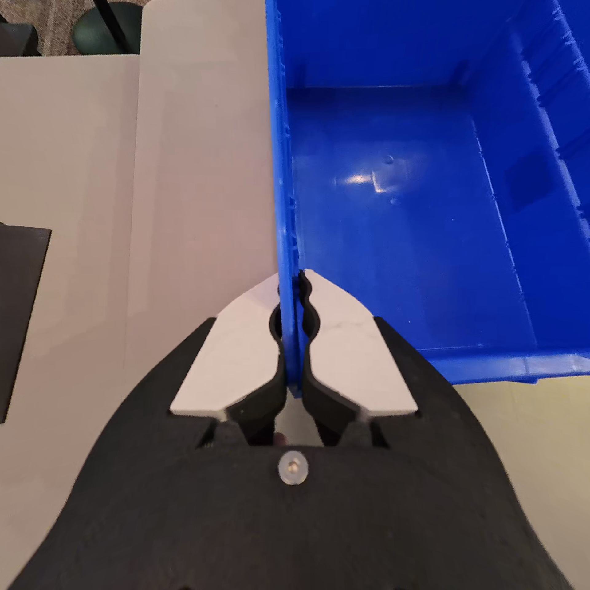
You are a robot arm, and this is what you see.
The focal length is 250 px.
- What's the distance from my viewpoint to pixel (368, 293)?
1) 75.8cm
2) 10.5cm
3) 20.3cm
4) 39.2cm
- 3
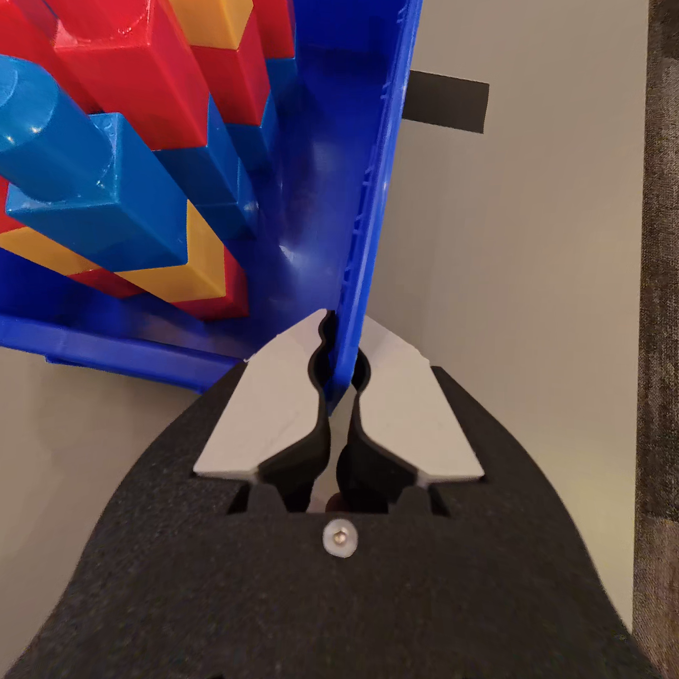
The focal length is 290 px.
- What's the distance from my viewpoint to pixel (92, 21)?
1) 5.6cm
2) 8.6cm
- 2
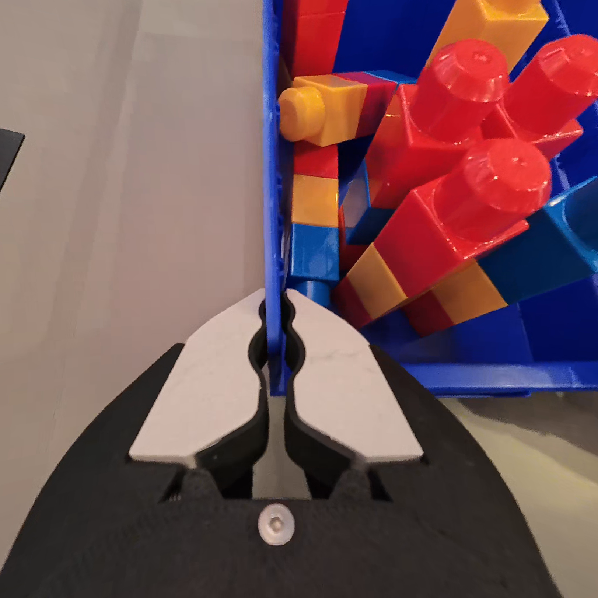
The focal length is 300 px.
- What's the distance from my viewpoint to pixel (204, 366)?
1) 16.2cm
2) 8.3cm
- 2
